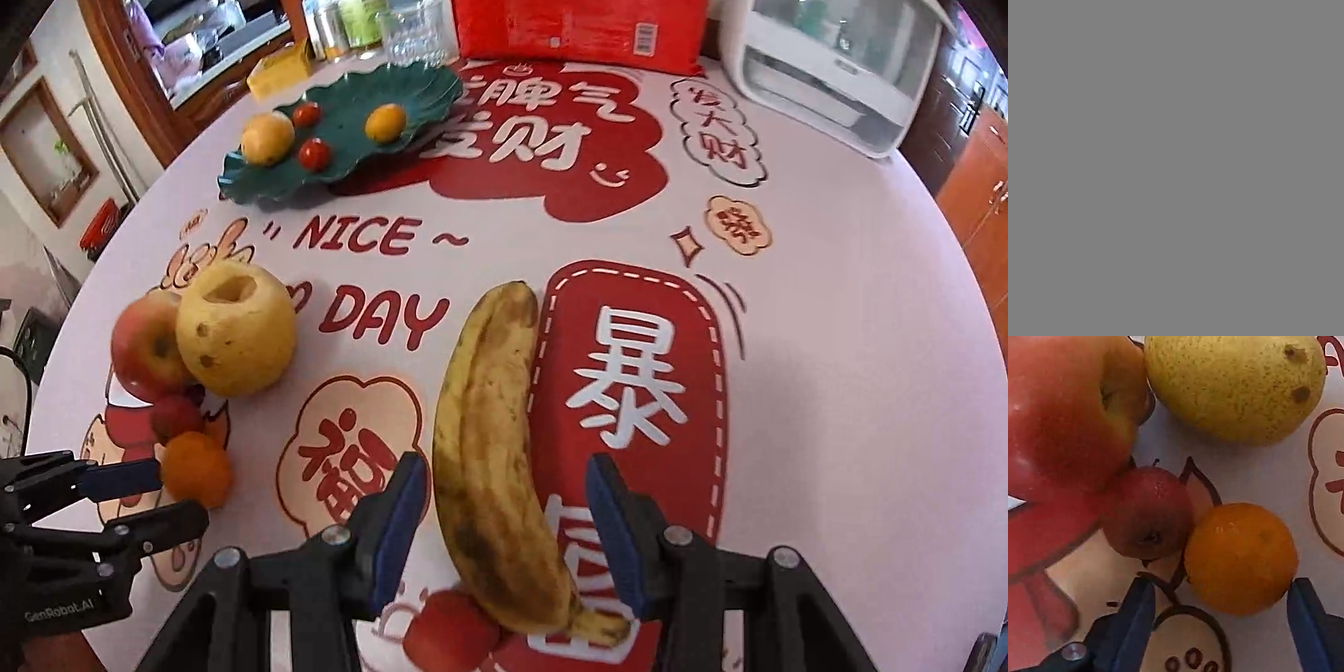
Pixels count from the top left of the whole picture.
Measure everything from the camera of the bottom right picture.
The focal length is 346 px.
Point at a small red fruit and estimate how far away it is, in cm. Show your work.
Pixel: (1149, 520)
Opposite edges: (1136, 558), (1162, 468)
Span in the image = sqrt((1162 - 1136)^2 + (558 - 468)^2) = 94 px
Real span: about 3.3 cm
Distance from the camera = focal length * real span / span in the image = 346 * 3.3 / 94 = 12.1 cm
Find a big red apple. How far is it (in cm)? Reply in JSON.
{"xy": [1051, 409], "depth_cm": 8.5}
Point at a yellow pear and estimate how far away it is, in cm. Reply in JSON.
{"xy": [1233, 359], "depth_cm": 9.9}
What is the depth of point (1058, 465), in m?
0.093
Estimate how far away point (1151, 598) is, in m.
0.103
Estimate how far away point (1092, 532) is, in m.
0.133
